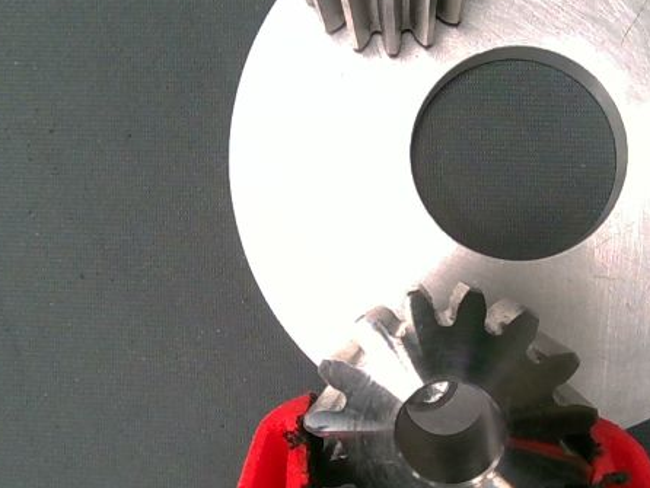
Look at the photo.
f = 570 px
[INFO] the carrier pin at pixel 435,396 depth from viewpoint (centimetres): 8.6
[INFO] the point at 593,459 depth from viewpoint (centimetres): 7.4
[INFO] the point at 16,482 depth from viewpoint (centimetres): 15.1
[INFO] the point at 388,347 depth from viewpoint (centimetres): 8.1
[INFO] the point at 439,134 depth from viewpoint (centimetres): 14.3
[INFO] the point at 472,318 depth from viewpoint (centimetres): 8.1
